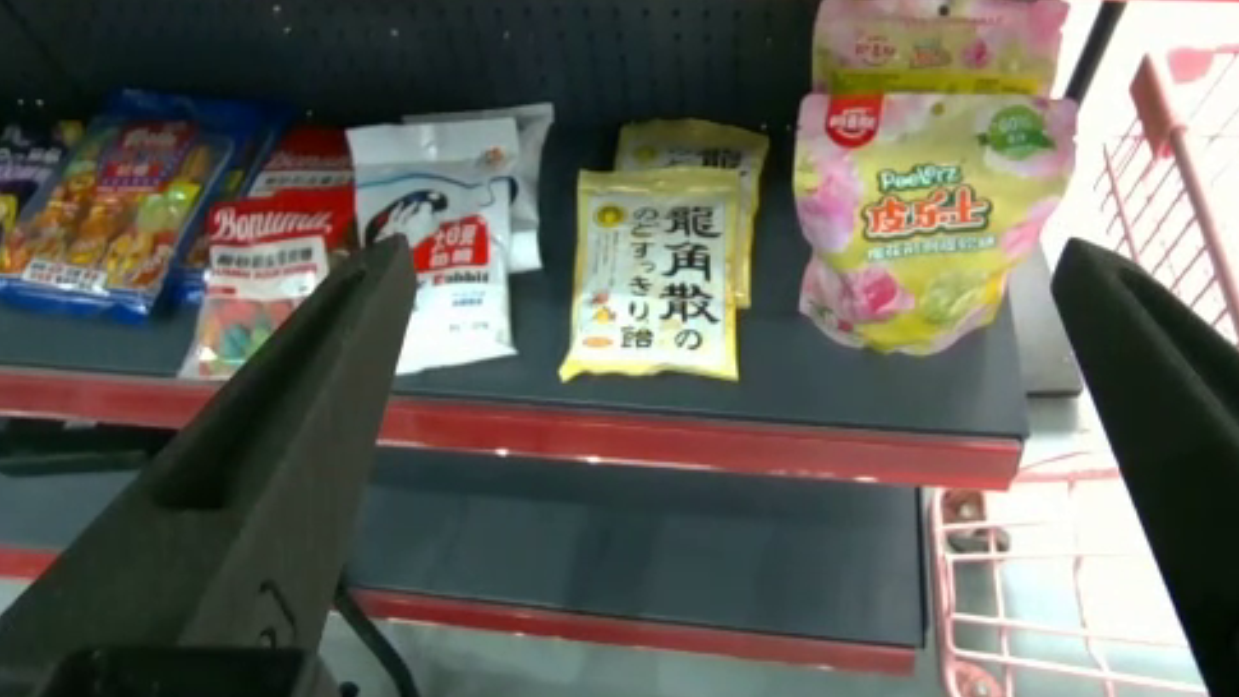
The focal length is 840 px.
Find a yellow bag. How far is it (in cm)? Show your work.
Location: (655, 297)
Edge pixels: (576, 271), (732, 276)
Size in pixels = sqrt((732 - 576)**2 + (276 - 271)**2) = 156 px
Physical size ~ 12.2 cm
Depth = focal length * physical size / size in pixels = 840 * 12.2 / 156 = 65.7 cm
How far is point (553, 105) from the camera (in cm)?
77.1
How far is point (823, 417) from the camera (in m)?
0.604
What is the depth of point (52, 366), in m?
0.666
